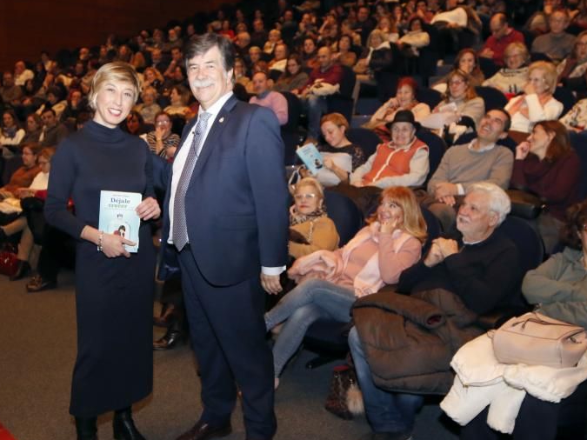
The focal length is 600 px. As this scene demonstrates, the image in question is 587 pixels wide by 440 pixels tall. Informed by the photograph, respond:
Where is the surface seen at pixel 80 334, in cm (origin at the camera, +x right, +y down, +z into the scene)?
(-70, 38, 193)

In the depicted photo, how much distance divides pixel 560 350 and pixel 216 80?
1334mm

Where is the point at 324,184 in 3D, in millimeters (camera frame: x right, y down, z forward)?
(205, -233, 4050)

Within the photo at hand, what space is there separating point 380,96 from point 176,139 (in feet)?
8.08

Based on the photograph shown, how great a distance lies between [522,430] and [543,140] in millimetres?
2066

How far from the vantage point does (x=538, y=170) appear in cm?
347

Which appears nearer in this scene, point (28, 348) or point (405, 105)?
point (28, 348)

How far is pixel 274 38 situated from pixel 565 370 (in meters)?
7.45

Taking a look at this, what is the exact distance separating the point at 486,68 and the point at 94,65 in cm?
711

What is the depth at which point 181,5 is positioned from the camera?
584 inches

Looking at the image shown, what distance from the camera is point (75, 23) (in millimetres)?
12810

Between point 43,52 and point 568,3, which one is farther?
point 43,52

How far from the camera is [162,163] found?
211cm

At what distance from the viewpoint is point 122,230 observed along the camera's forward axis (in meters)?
1.86

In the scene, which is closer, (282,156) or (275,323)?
(282,156)

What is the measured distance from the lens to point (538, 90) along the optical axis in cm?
434

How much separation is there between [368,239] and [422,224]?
252 mm

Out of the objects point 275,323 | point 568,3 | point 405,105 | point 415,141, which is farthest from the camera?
point 568,3

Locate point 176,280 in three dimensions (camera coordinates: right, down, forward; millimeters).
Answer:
(-625, 324, 3190)

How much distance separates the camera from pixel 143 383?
208 centimetres

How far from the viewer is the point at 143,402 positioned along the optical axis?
2574 mm

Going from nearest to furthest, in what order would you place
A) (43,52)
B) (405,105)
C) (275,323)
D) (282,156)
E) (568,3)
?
(282,156) → (275,323) → (405,105) → (568,3) → (43,52)

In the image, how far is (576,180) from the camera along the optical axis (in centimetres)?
335
